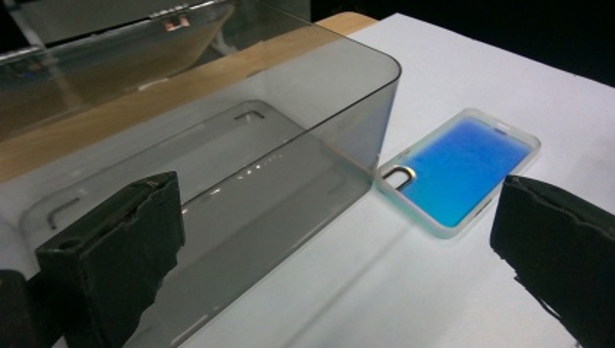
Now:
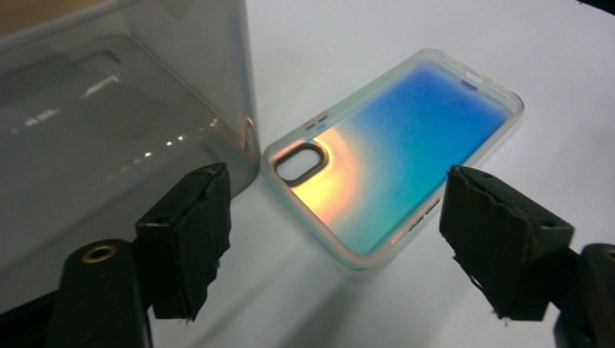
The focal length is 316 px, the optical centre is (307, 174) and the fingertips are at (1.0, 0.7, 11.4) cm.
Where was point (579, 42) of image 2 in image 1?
[577, 102]
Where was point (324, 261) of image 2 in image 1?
[422, 235]
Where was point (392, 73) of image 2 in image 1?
[446, 124]
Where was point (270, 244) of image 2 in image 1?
[388, 224]
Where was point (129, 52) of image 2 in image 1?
[269, 112]
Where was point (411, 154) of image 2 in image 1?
[468, 174]
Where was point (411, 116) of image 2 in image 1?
[464, 151]
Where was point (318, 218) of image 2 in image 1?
[415, 209]
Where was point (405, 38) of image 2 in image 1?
[451, 101]
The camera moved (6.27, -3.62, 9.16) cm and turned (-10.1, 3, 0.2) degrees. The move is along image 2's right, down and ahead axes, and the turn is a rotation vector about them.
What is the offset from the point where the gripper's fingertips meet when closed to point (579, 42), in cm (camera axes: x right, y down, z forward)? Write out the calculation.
Match in image 1: (577, 102)
Lens distortion: small, but the parallax is too slight for a reliable depth
Estimated depth ≈ 23.6 cm
Right of the camera ≈ 20.5 cm
Down from the camera ≈ -9.9 cm
Offset = (right, down, depth) − fingertips = (20.5, -9.9, 23.6) − (1.0, 0.7, 11.4) = (19.5, -10.6, 12.2) cm
Between the fingers? no
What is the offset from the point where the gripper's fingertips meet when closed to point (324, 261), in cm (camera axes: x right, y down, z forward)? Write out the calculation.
Match in image 1: (422, 235)
Lens distortion: small
Corrected for the turn = (422, 235) rotated by (10.1, -3, -0.2) degrees = (402, 178)
Shift in y = 178 − 261 = -83 px
Pixels from centre = 178 − 174 = 4 px
Depth = (focal length × move down − pixels from centre × move ahead) ÷ shift = (316 × (-3.62) − 4 × 9.16) ÷ (-83) = (-1143.92 − 36.64) ÷ (-83) = -1180.56 ÷ (-83) = 14.2 cm
Right of the camera = (x − centre x) × depth ÷ focal length = (324 − 307) × 14.2 ÷ 316 = 0.8 cm
Down from the camera = (y − centre y) × depth ÷ focal length = (261 − 174) × 14.2 ÷ 316 = 3.9 cm
Offset = (right, down, depth) − fingertips = (0.8, 3.9, 14.2) − (1.0, 0.7, 11.4) = (-0.2, 3.2, 2.8) cm
Between the fingers? no
